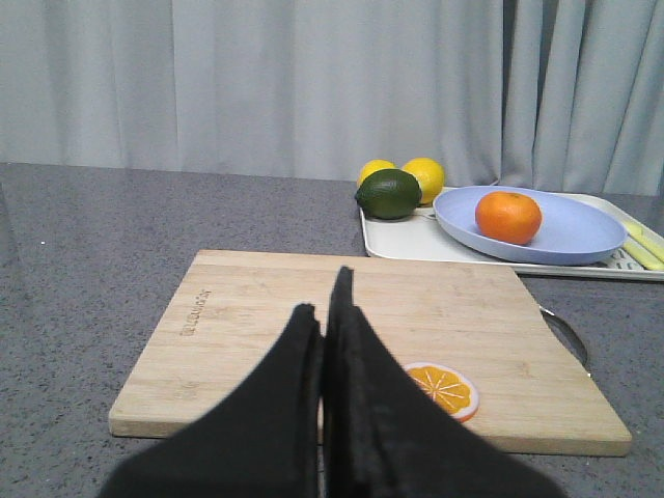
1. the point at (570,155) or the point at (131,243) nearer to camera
The point at (131,243) is in front.
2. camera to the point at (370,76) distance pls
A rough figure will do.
About 79 centimetres.
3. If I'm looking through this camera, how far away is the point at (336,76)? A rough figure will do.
79 centimetres from the camera.
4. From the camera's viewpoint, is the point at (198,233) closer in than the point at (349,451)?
no
